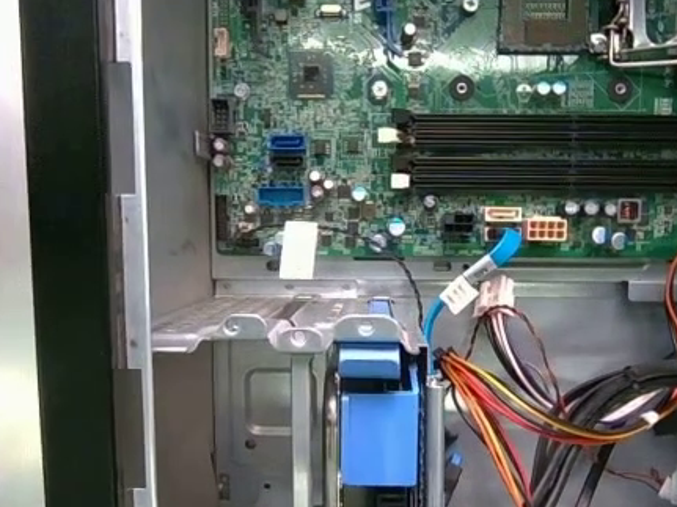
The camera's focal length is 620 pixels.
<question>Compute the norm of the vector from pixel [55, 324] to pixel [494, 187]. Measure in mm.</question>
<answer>209 millimeters</answer>
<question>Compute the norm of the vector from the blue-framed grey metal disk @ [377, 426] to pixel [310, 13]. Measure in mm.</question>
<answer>213 millimeters</answer>
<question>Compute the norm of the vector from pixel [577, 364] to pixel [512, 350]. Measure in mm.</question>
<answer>49 millimeters</answer>
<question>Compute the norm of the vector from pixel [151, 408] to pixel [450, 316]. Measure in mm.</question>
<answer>186 millimeters</answer>
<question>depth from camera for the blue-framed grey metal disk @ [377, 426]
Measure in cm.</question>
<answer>16.6 centimeters</answer>
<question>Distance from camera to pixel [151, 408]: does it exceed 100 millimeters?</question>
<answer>Yes</answer>
